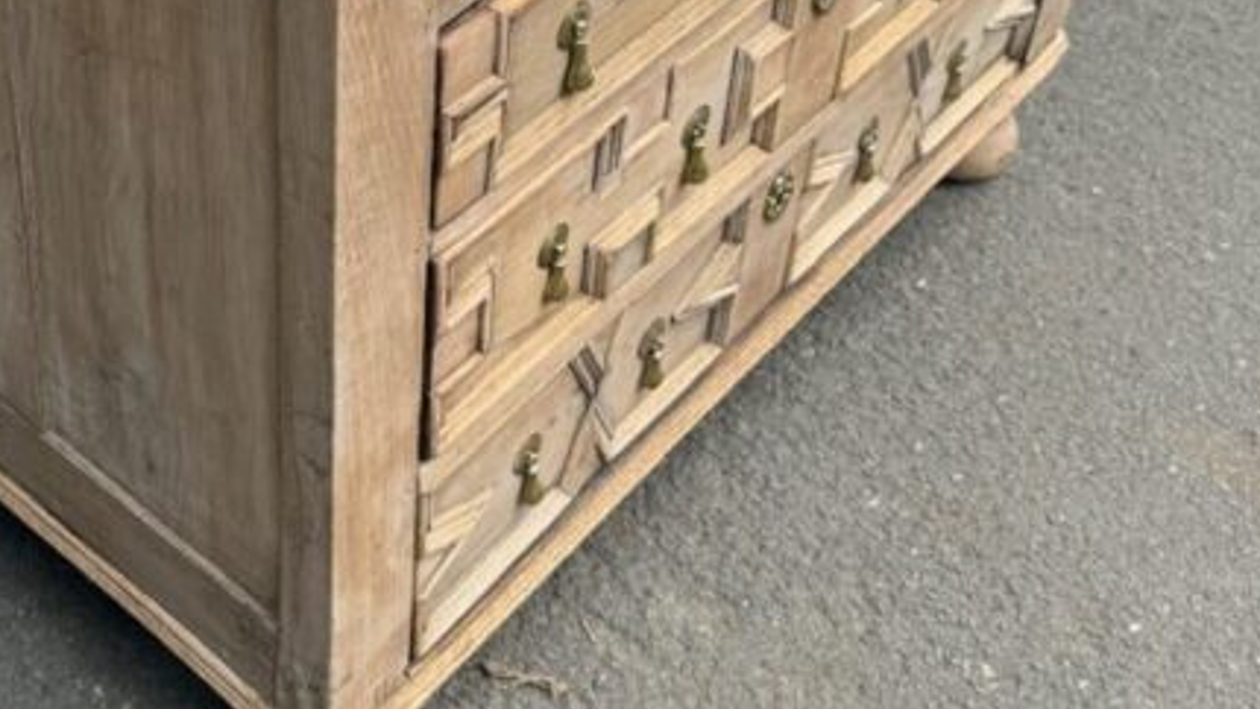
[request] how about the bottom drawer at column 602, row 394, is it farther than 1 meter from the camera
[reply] yes
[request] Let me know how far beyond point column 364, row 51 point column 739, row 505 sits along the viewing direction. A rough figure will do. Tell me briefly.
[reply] Close to 0.7 meters.
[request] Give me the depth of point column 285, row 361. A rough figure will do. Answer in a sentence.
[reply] It's 2.0 meters away.
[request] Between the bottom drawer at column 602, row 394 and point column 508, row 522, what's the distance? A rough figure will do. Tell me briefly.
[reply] approx 0.1 meters
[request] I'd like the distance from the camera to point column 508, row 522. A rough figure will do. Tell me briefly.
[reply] Somewhere near 2.2 meters.
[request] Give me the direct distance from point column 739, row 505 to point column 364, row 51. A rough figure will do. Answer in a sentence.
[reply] I get 0.8 meters.
